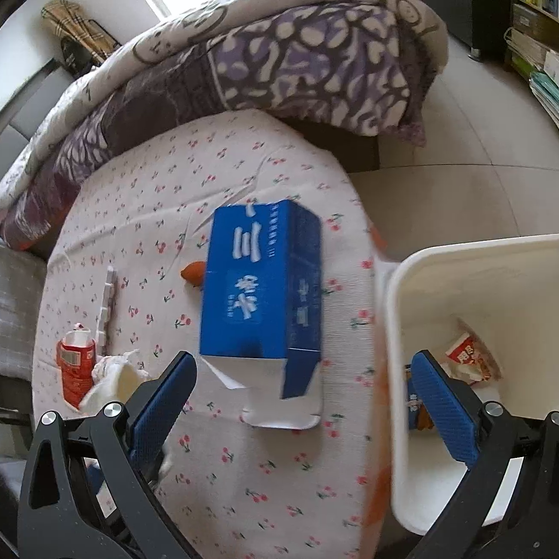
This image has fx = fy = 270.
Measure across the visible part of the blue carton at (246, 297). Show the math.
Actual size ~ 7.9 cm
Opposite edges: (202, 295), (321, 301)
Size in the image = sqrt((321 - 202)**2 + (301 - 295)**2) = 119 px
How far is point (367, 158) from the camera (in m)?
0.485
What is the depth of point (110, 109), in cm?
32.1
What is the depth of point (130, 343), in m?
0.226
